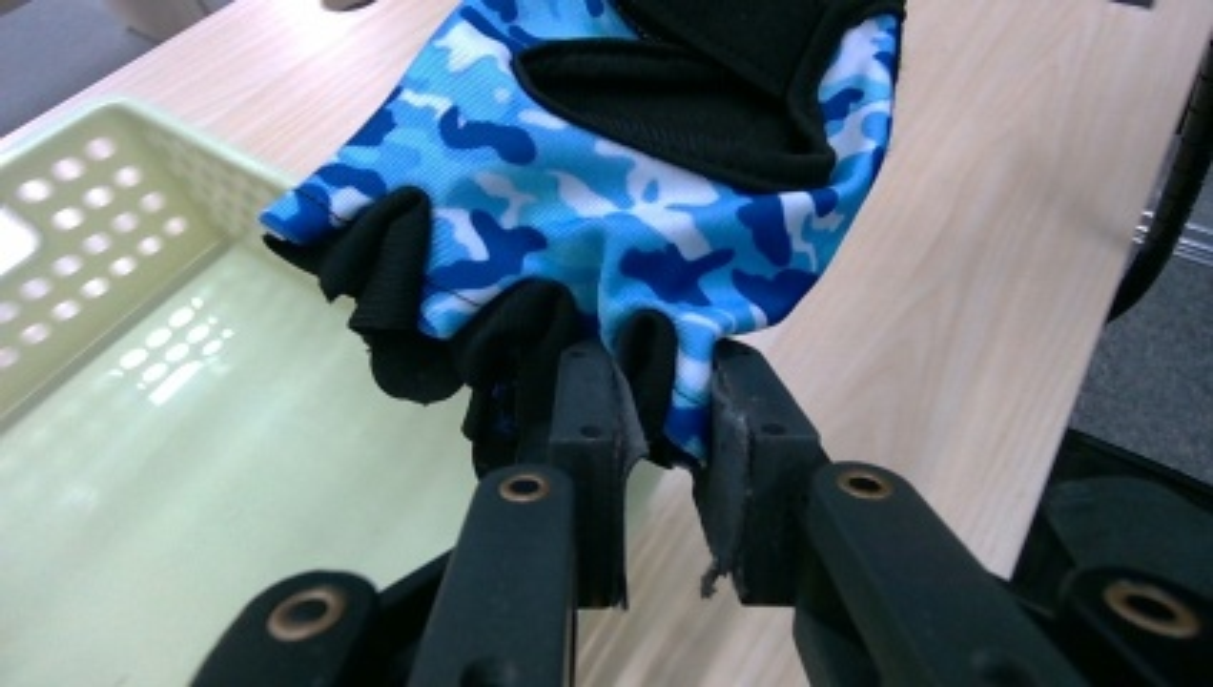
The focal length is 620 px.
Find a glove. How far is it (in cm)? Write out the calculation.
Position in the image: (622, 170)
Edge pixels: (270, 230), (845, 230)
Size in the image = 845 − 270 = 575 px
Actual size ≈ 8.4 cm
Depth = focal length × actual size / size in the image = 620 × 8.4 / 575 = 9.1 cm
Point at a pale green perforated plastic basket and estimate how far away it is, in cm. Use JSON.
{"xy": [133, 193], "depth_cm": 28.4}
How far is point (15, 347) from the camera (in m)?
0.269
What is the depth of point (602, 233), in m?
0.090
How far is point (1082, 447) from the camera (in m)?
0.405
